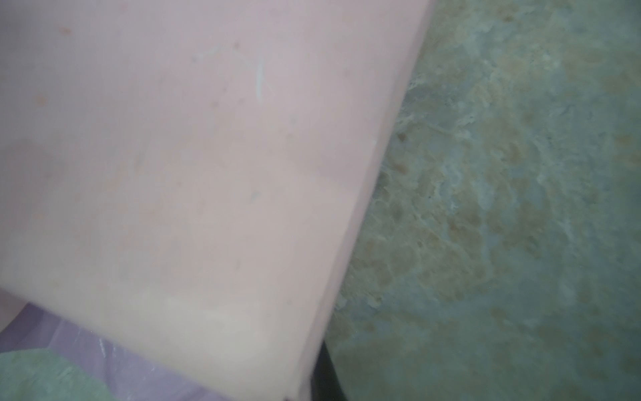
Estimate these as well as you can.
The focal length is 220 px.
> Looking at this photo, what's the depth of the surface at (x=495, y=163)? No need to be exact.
~0.12 meters.
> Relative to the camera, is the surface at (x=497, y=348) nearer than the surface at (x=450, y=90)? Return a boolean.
True
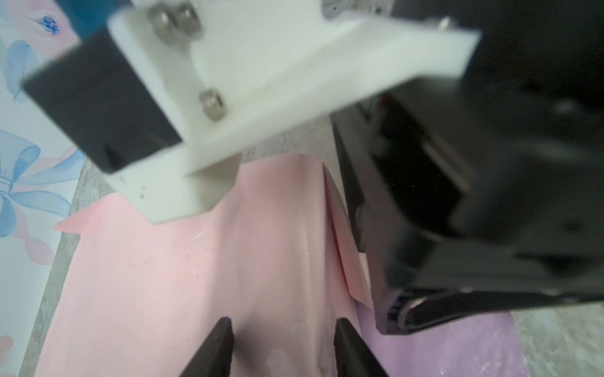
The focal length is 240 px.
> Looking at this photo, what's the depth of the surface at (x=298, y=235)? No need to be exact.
~0.09 meters.
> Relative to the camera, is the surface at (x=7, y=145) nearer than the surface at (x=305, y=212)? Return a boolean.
False
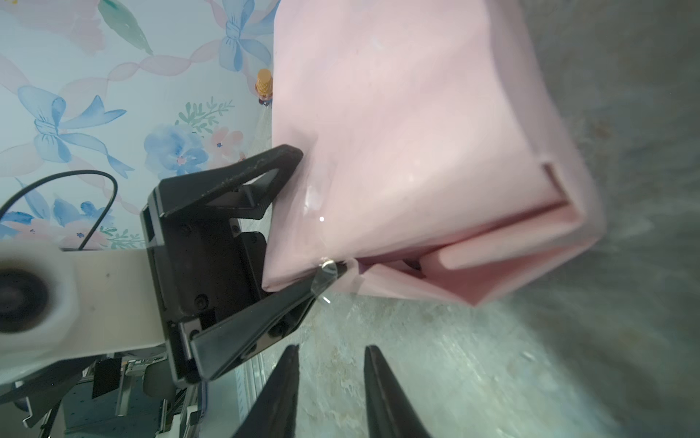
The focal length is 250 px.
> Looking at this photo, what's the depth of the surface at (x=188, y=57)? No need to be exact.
~0.51 meters.
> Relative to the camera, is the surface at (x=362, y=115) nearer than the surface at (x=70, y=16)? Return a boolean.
True
